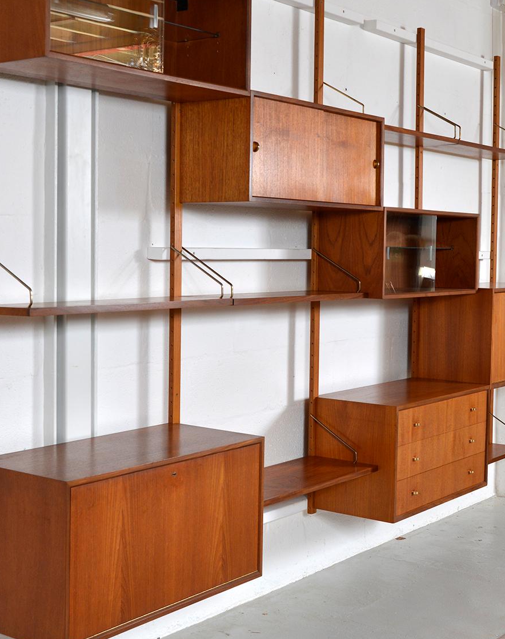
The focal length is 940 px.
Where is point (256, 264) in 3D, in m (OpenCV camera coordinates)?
(0.02, -0.23, 4.00)

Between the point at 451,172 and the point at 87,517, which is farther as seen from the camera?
the point at 451,172

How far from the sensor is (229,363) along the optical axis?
12.9ft

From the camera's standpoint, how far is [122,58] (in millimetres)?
2905

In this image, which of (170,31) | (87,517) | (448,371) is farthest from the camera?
(448,371)

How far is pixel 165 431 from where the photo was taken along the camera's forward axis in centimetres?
345

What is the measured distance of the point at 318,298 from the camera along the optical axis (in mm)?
3841

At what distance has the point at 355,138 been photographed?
397 cm

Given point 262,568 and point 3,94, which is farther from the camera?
point 262,568

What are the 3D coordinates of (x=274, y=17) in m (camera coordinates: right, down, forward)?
(0.10, -1.31, 4.01)

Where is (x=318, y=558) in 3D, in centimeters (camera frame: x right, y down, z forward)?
(31, 112, 447)

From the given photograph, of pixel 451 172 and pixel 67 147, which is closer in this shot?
pixel 67 147

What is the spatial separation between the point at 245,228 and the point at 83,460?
141 cm

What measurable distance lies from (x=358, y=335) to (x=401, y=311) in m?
0.44

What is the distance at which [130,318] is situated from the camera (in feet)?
11.4

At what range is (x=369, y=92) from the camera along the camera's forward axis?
15.3 ft

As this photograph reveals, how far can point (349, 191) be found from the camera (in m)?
3.94

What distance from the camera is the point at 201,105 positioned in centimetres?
346

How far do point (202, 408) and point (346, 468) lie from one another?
76 centimetres

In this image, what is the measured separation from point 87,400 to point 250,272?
3.37 ft

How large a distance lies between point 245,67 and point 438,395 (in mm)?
1930

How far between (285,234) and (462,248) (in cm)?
121

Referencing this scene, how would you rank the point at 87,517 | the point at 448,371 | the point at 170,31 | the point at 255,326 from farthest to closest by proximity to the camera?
1. the point at 448,371
2. the point at 255,326
3. the point at 170,31
4. the point at 87,517
